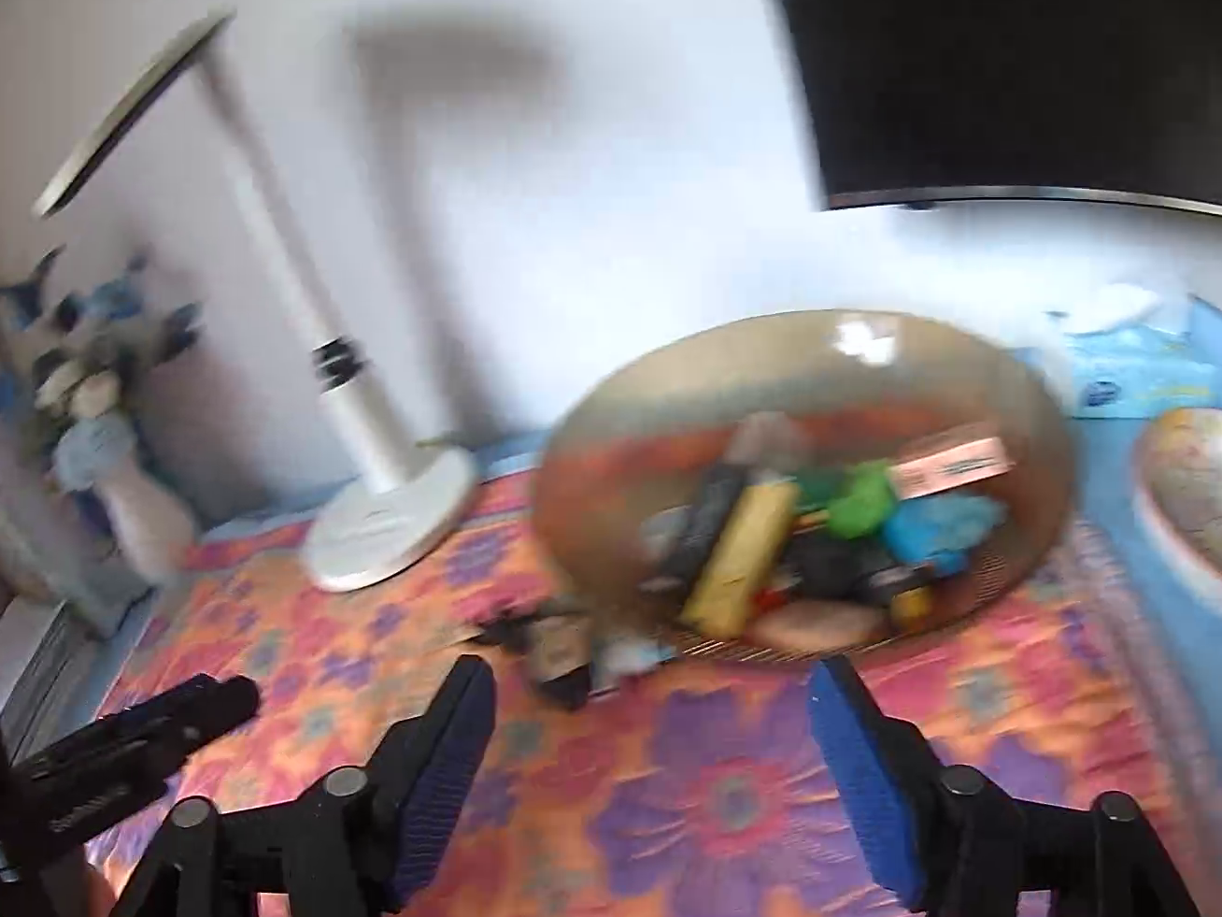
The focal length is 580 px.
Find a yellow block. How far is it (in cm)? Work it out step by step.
Pixel: (739, 554)
Opposite edges: (716, 543), (771, 571)
Apparent size = sqrt((771 - 716)^2 + (571 - 543)^2) = 62 px
Real size ≈ 2.9 cm
Depth = focal length * real size / apparent size = 580 * 2.9 / 62 = 27.1 cm
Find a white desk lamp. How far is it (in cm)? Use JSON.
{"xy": [389, 522], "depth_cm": 40.7}
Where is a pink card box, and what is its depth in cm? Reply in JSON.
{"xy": [954, 456], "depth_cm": 25.2}
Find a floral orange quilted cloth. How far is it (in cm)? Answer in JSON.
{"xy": [716, 797], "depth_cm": 20.7}
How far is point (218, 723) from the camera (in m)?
0.160
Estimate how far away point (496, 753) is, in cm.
24.9
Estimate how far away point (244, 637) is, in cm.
36.5
